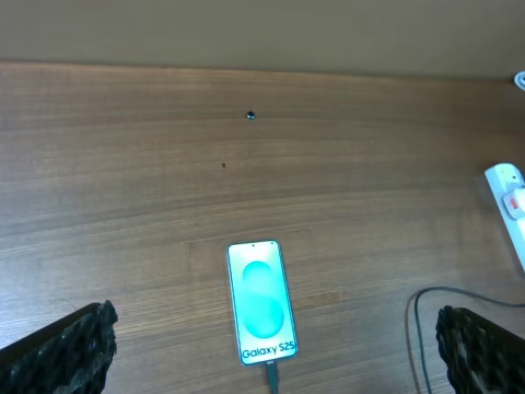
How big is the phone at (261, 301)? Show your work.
Actual span ≈ 14.2 cm
Opposite edges: (252, 242), (270, 359)
Span in the image = √((270 - 252)² + (359 - 242)²) = 118 px
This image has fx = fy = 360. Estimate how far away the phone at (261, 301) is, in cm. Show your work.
Distance from the camera = focal length · actual span / span in the image = 360 · 14.2 / 118 = 43.3 cm
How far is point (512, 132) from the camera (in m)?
0.701
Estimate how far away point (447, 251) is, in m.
0.550
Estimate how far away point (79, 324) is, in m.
0.081
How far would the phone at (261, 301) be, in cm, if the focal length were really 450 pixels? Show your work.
Distance from the camera = focal length · actual span / span in the image = 450 · 14.2 / 118 = 54.2 cm
